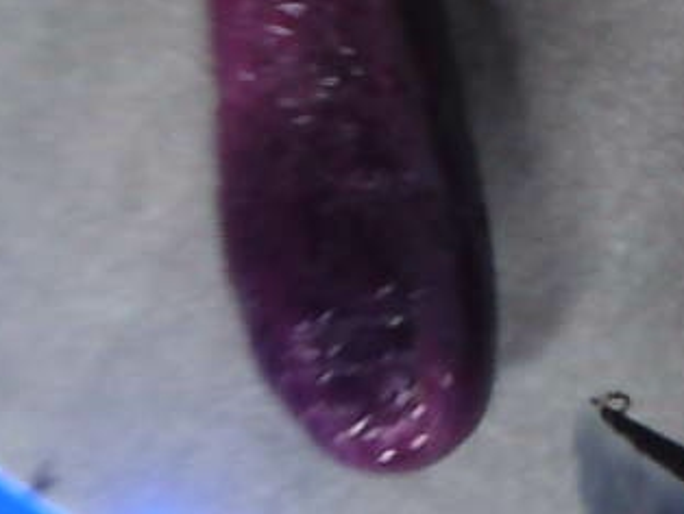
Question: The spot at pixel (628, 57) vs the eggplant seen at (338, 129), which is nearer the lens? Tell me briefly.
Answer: The eggplant seen at (338, 129), I think.

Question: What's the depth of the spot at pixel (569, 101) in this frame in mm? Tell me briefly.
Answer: It's about 183mm away.

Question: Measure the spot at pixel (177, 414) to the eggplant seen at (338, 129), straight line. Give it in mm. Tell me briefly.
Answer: It's about 81mm.

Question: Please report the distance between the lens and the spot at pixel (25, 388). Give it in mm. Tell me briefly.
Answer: I'd say 208mm.

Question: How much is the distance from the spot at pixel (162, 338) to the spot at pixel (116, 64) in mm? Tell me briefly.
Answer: Around 57mm.

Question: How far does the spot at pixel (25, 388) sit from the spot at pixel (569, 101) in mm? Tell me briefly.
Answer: Around 126mm, point to point.

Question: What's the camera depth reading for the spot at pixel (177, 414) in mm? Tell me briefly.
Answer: I'd estimate 205mm.

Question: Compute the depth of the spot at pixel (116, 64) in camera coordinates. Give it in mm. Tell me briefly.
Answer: Depth: 193mm.

